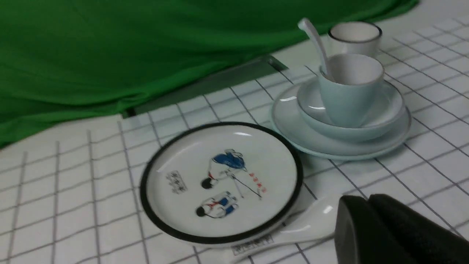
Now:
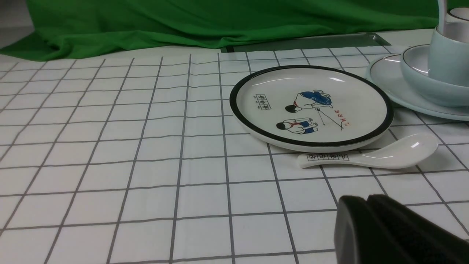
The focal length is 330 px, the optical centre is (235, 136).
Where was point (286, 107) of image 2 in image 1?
[202, 183]
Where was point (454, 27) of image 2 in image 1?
[337, 62]
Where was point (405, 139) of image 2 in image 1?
[318, 203]
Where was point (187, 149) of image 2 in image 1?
out of view
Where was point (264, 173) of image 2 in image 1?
out of view
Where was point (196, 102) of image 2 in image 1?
[106, 201]
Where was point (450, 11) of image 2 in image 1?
[331, 33]
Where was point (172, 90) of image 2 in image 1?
[76, 188]
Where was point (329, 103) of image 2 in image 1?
[242, 165]
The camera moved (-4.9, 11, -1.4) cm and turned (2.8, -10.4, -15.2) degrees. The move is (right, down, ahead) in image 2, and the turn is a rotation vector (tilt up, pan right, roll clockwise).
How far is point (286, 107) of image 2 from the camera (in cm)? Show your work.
Same point in image 1: (202, 183)
Lens distortion: small
Corrected for the turn = (202, 183) rotated by (-2.8, 10.4, 15.2) degrees = (248, 197)
Disparity in y = 197 - 107 = 90 px
Pixels from centre = 197 - 136 = 61 px
Depth = (focal length · move down - pixels from centre · move ahead) / disparity = (330 · 11 - 61 · (-1.4)) / 90 = (3630 - (-85.4)) / 90 = 3715.4 / 90 = 41.3 cm
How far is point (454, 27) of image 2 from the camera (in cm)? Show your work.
Same point in image 1: (337, 62)
Lens distortion: small
Corrected for the turn = (337, 62) rotated by (-2.8, 10.4, 15.2) degrees = (421, 113)
Disparity in y = 113 - 27 = 86 px
Pixels from centre = 113 - 136 = -23 px
Depth = (focal length · move down - pixels from centre · move ahead) / disparity = (330 · 11 - (-23) · (-1.4)) / 86 = (3630 - 32.2) / 86 = 3597.8 / 86 = 41.8 cm
